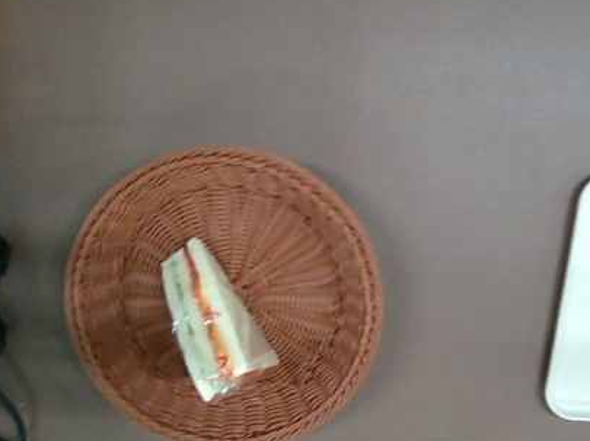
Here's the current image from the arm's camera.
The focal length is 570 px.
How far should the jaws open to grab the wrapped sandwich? 2.5 inches
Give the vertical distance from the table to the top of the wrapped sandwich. 4.9 inches
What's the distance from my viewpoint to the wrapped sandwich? 18.6 inches
